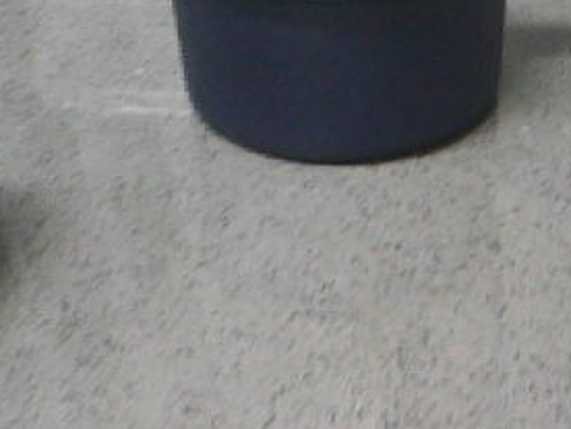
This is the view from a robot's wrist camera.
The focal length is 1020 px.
The range from the camera to the spot at pixel (123, 42) is 59 centimeters.
The spot at pixel (96, 208) is at a depth of 46 centimeters.
The spot at pixel (11, 9) has a depth from the camera of 64 centimeters.
Measured from the camera, the farther of the spot at pixel (108, 148) and the spot at pixel (238, 378) is the spot at pixel (108, 148).
The spot at pixel (5, 146) and the spot at pixel (96, 208) sit about 7 centimeters from each other.
The range from the camera to the spot at pixel (5, 146) is 51 centimeters.
From where the picture was taken, the spot at pixel (181, 214) is about 45 centimeters away.
